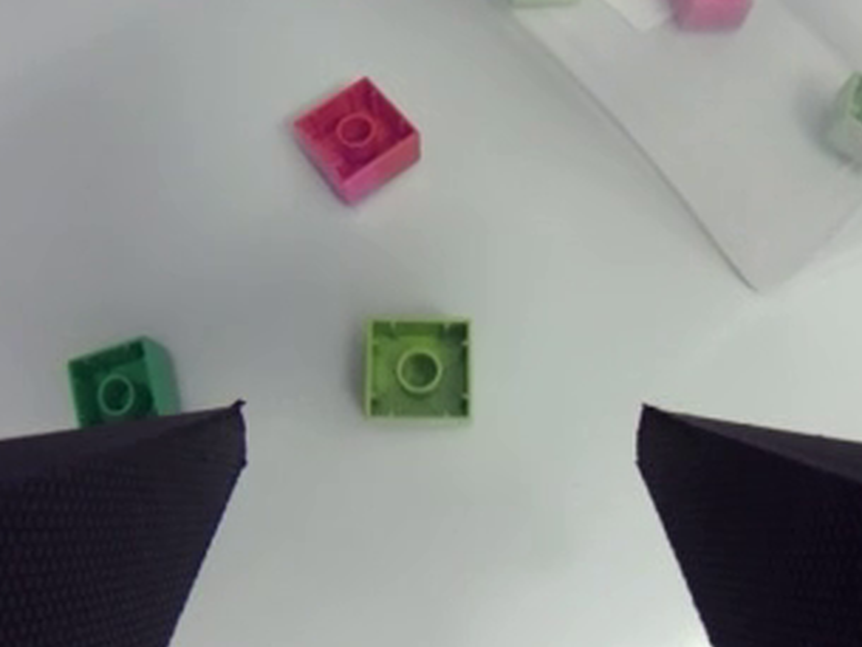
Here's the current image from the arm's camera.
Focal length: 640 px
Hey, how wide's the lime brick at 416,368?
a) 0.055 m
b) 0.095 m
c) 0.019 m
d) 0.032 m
d
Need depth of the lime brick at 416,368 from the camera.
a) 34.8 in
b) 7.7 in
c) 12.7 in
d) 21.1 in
b
